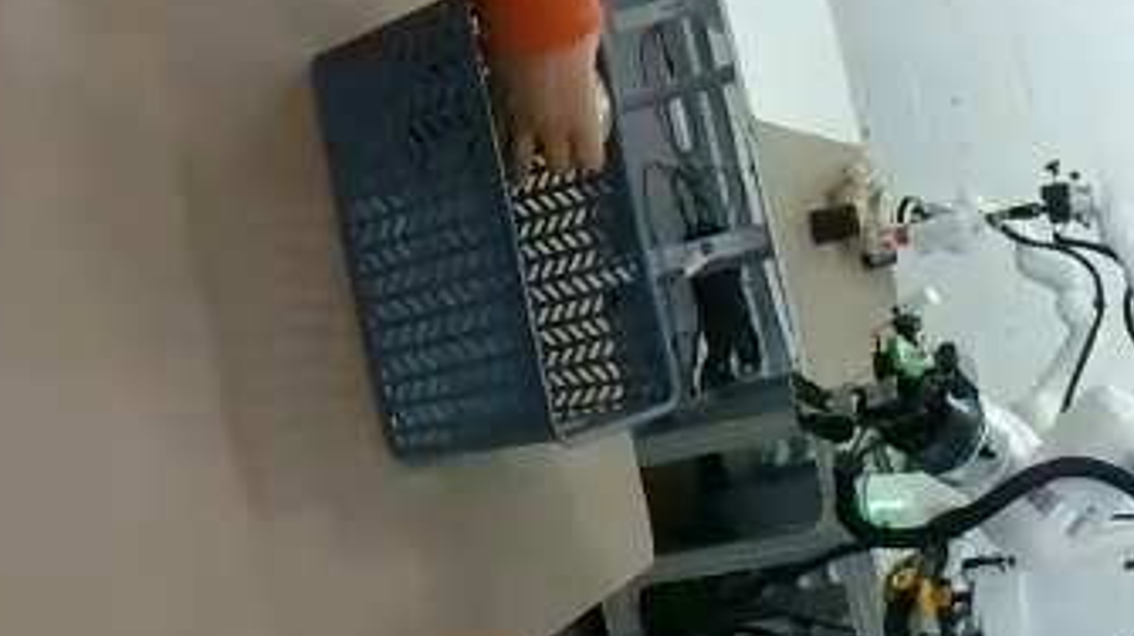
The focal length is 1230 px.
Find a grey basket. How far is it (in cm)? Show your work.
Location: (509, 306)
Edge pixels: (437, 3), (540, 441)
Apparent span = √((540 − 437)² + (441 − 3)²) = 450 px
Physical span ≈ 27.7 cm
Distance = focal length × physical span / apparent span = 1230 × 27.7 / 450 = 75.7 cm
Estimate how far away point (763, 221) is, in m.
2.38
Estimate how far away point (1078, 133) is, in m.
4.10
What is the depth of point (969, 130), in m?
4.24
